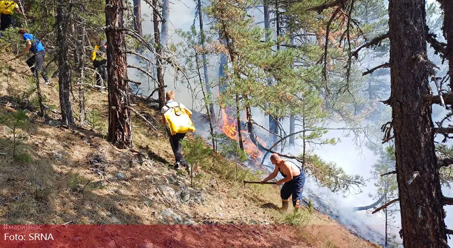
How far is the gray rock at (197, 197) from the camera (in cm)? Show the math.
Opposite edges: (198, 190), (198, 203)
Real size ≈ 26.8 cm
Size in pixels = 203 − 190 = 13 px
Focal length ≈ 270 px
Distance from the camera = focal length × real size ÷ size in pixels = 270 × 26.8 ÷ 13 = 556.6 cm
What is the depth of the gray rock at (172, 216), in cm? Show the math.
Opposite edges: (162, 210), (183, 224)
Real size ≈ 38.0 cm
Size in pixels = √((183 − 162)² + (224 − 210)²) = 25 px
Distance from the camera = focal length × real size ÷ size in pixels = 270 × 38.0 ÷ 25 = 410.4 cm
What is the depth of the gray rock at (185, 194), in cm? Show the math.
Opposite edges: (184, 186), (184, 202)
Real size ≈ 31.2 cm
Size in pixels = 202 − 186 = 16 px
Distance from the camera = focal length × real size ÷ size in pixels = 270 × 31.2 ÷ 16 = 526.5 cm
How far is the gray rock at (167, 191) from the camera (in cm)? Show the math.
Opposite edges: (158, 185), (174, 196)
Real size ≈ 35.7 cm
Size in pixels = √((174 − 158)² + (196 − 185)²) = 19 px
Distance from the camera = focal length × real size ÷ size in pixels = 270 × 35.7 ÷ 19 = 507.3 cm
